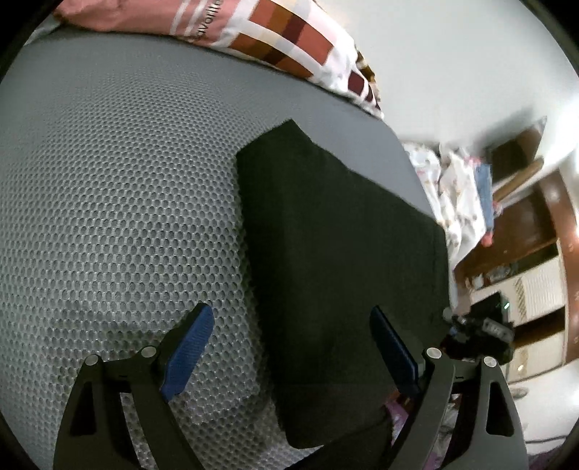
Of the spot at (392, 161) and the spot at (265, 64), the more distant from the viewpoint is the spot at (392, 161).
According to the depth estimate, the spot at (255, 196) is 15.5cm from the camera.
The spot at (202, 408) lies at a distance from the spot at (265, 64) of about 42.8cm.
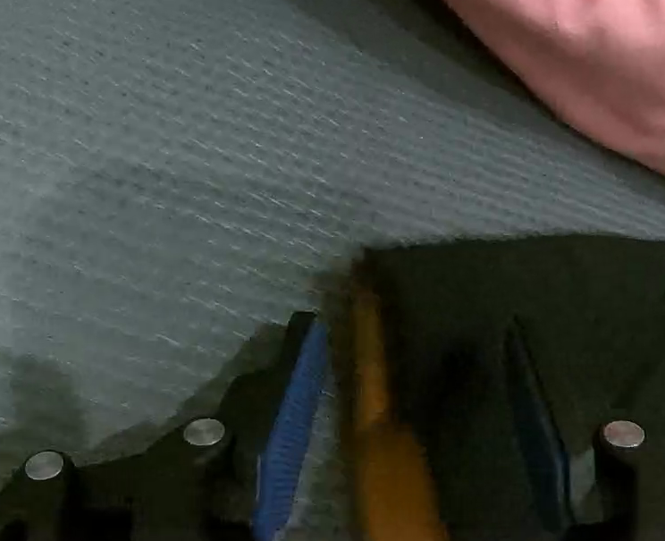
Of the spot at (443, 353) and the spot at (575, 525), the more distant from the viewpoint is the spot at (443, 353).
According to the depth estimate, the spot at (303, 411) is 10.6cm from the camera.
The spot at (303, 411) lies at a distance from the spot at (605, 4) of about 15.3cm.
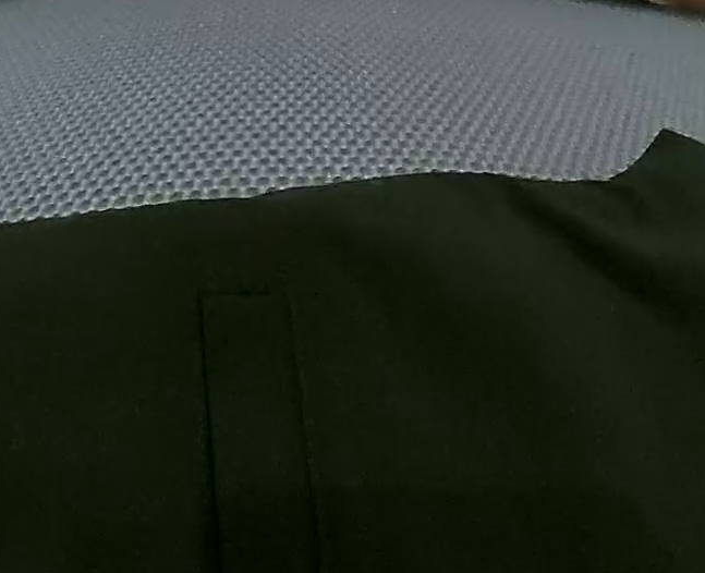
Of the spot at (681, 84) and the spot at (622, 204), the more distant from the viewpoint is the spot at (681, 84).
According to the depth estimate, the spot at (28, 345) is 12.1cm from the camera.
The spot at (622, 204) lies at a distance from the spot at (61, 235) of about 15.1cm.
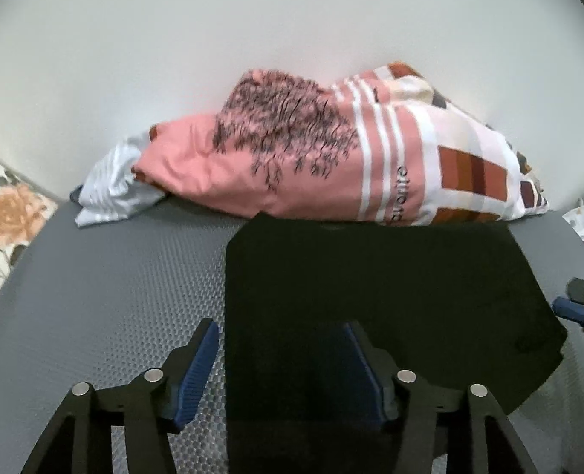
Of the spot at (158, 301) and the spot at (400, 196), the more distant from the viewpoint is the spot at (400, 196).
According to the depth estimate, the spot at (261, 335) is 17.4cm from the camera.
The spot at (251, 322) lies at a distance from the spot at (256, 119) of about 22.7cm.
